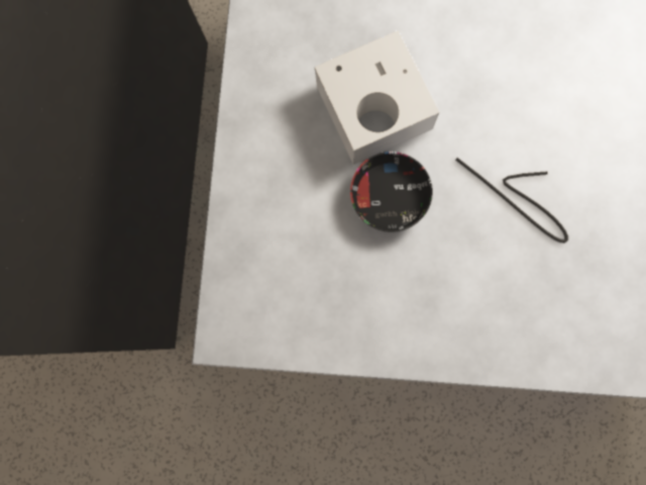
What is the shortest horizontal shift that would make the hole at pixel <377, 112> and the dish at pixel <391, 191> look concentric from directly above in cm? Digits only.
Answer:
9
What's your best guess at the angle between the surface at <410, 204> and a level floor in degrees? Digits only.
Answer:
0
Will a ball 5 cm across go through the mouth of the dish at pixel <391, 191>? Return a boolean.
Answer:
True
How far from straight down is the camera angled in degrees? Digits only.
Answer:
9
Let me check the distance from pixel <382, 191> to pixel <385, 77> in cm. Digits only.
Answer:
14
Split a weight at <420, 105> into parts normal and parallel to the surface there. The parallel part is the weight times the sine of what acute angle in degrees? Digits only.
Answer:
0
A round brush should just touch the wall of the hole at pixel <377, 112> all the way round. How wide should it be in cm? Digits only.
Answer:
5
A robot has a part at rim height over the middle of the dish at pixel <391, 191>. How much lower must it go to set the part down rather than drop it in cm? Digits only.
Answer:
2
